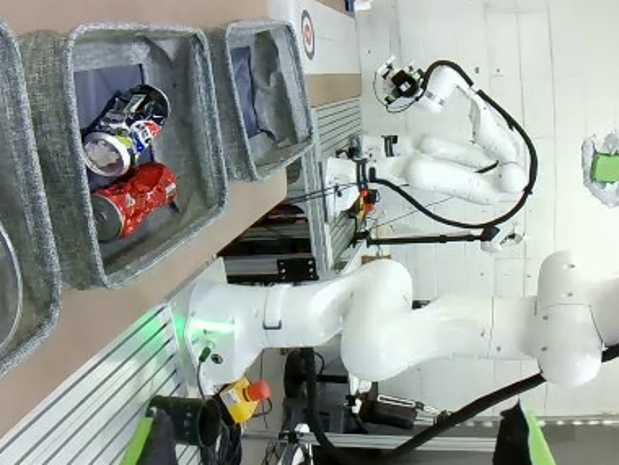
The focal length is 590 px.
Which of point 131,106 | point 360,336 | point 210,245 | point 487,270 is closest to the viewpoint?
point 131,106

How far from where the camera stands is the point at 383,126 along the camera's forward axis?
3468mm

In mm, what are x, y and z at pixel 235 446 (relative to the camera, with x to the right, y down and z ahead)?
(-150, 430, 1133)

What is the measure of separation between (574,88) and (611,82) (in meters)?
0.263

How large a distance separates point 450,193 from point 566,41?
2127 millimetres

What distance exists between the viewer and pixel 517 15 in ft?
11.479

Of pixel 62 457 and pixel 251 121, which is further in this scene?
pixel 251 121

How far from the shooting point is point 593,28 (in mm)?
3375

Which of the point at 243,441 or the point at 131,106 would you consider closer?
the point at 131,106

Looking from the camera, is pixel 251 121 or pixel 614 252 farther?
pixel 614 252

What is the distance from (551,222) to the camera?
376.4 centimetres

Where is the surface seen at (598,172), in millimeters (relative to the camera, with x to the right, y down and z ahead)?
(239, -53, 449)

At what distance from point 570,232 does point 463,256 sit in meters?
0.768

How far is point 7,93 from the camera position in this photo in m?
0.352

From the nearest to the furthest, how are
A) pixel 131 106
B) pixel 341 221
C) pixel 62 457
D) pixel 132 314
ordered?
pixel 131 106
pixel 132 314
pixel 62 457
pixel 341 221

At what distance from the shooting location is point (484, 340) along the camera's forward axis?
0.906 m

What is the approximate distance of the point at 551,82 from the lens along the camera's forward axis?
3551mm

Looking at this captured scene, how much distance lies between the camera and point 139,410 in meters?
0.880

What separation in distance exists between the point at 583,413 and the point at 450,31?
9.516 ft

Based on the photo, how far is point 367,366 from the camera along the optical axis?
2.988 ft

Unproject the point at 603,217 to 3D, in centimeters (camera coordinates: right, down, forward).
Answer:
(197.7, -12.4, 364.6)

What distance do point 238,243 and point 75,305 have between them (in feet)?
6.651

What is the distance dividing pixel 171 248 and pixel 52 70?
9.00 inches
